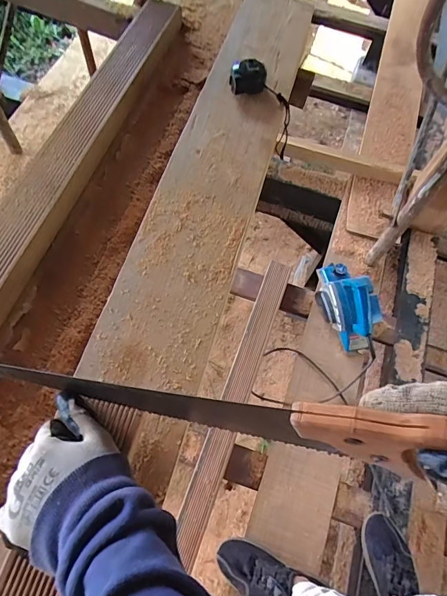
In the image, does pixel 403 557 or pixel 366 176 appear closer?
pixel 403 557

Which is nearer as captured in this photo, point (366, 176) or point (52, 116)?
point (366, 176)

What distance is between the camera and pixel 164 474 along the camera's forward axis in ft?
1.426

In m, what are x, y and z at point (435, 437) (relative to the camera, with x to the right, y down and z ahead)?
(0.137, 0.090, 0.259)

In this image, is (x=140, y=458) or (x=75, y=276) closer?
(x=140, y=458)

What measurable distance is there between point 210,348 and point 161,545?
0.805 feet

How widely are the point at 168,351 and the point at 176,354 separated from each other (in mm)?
11

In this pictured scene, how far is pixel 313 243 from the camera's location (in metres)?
1.658

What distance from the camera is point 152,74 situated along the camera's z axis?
77.8 cm

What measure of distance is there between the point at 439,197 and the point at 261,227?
52.44 inches

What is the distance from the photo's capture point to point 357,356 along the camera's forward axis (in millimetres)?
1134

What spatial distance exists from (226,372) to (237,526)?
0.678 meters

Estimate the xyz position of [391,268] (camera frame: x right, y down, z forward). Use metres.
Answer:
(0.640, -0.112, 1.531)

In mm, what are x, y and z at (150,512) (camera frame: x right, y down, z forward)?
(-56, 164, 308)

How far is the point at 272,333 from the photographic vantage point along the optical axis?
212.6 centimetres

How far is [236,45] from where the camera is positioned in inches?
30.85

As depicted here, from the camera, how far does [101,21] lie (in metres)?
1.004

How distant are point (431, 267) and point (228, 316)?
3.528ft

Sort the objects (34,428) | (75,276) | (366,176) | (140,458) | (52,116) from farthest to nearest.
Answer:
1. (52,116)
2. (366,176)
3. (75,276)
4. (34,428)
5. (140,458)

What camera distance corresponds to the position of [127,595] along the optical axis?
24.4 centimetres

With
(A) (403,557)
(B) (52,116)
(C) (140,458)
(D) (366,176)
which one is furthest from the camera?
(B) (52,116)

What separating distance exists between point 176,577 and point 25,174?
560mm

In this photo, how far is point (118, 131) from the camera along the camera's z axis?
70.6cm
